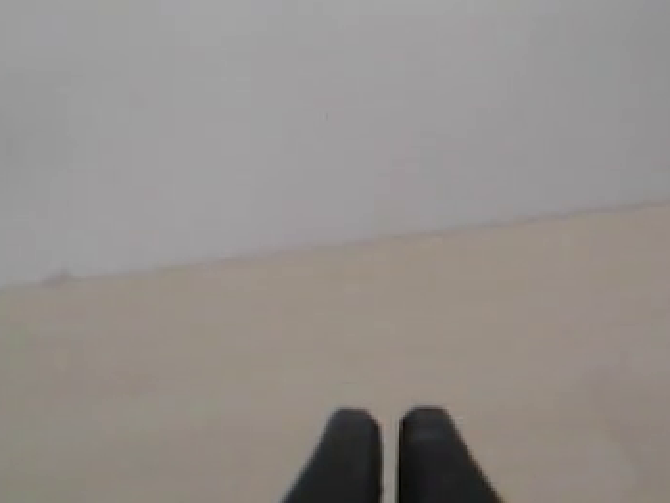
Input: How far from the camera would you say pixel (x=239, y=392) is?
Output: 55.4 centimeters
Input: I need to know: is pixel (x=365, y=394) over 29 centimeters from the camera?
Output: yes
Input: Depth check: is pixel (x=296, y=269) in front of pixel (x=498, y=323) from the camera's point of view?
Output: no
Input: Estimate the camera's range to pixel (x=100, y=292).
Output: 71.6 centimeters
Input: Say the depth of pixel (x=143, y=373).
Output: 59.3 centimeters
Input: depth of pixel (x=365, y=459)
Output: 10.1 centimeters
